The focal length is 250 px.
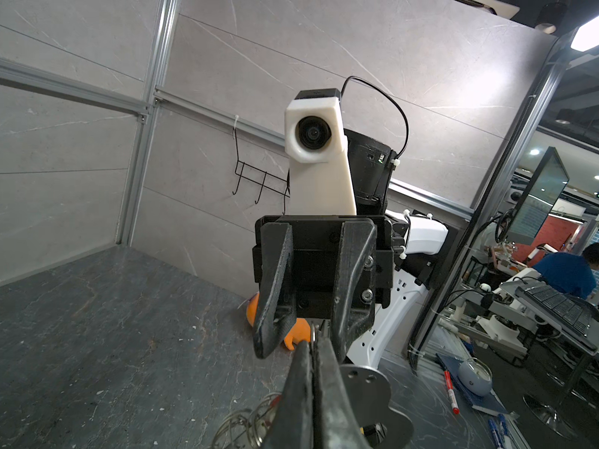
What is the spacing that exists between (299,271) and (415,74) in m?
0.701

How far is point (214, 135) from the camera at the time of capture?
792mm

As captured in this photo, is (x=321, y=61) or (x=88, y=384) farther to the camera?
(x=321, y=61)

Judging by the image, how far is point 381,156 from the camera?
0.776 ft

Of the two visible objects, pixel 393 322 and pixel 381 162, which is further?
pixel 393 322

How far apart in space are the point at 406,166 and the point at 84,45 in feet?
2.735

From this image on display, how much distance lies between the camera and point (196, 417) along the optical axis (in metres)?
0.472

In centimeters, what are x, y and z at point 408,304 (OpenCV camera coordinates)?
(21.3, 14.4, 48.2)

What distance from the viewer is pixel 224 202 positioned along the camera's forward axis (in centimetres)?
83.8

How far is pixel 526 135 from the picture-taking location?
0.602 metres

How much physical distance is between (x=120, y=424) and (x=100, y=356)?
0.470 ft

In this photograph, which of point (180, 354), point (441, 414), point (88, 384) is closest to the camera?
point (88, 384)

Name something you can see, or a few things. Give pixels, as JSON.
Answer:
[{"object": "keyring", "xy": [312, 333]}]

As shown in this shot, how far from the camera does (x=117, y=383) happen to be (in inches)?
18.99

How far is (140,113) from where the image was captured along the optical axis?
0.764 meters

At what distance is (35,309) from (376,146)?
73.5 centimetres

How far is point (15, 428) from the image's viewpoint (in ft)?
1.282

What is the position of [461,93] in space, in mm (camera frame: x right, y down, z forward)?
(440, -332, 640)
